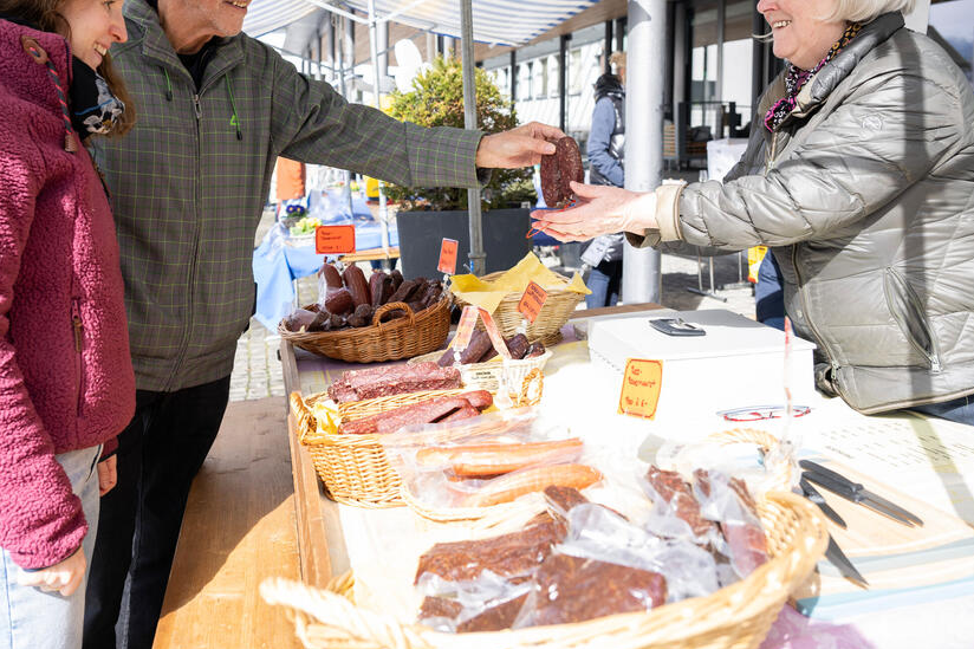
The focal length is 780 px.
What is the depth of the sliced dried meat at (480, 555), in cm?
102.6
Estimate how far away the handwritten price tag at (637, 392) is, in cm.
174.3
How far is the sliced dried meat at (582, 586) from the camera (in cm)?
90.6
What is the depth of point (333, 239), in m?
3.721
